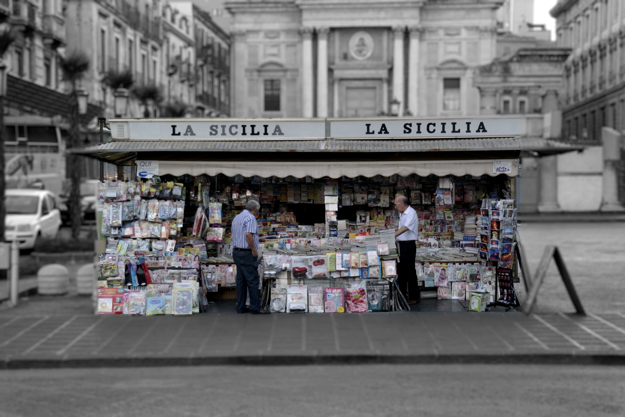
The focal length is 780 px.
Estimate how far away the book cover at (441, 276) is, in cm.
1194.5
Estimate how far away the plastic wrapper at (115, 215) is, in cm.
1102.3
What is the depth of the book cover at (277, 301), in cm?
1112.5
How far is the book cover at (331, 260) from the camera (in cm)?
1109.4
